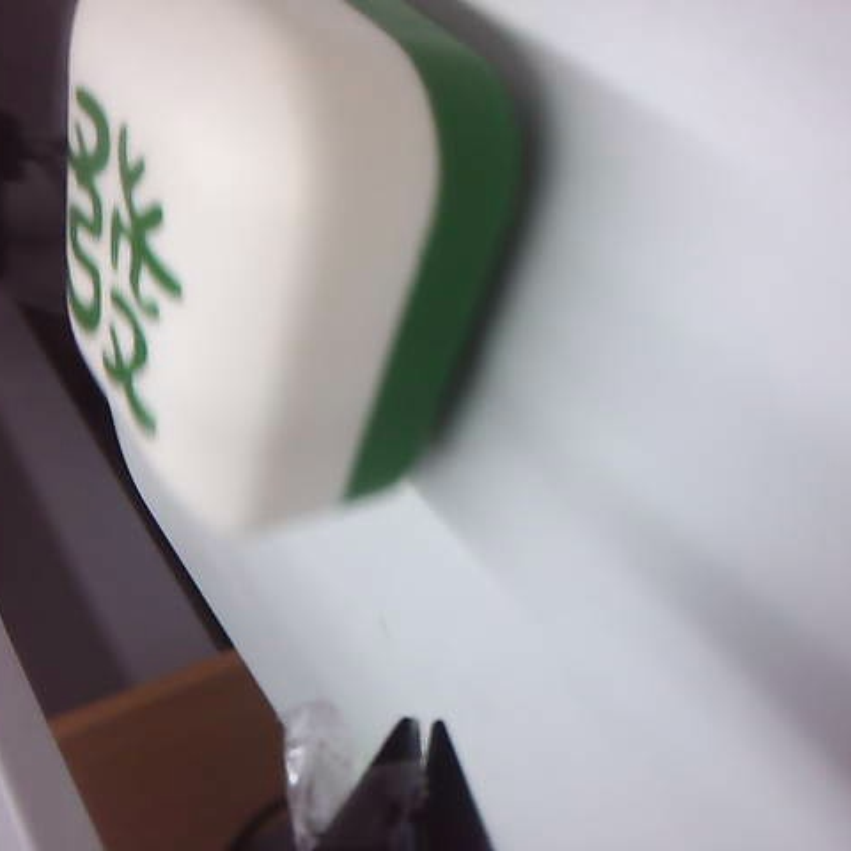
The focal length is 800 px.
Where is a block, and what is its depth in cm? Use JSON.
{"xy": [273, 229], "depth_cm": 11.9}
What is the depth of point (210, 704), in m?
1.295
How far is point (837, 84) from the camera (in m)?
0.110
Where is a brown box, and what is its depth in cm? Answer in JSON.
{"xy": [165, 765], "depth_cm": 121.5}
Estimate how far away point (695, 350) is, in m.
0.135
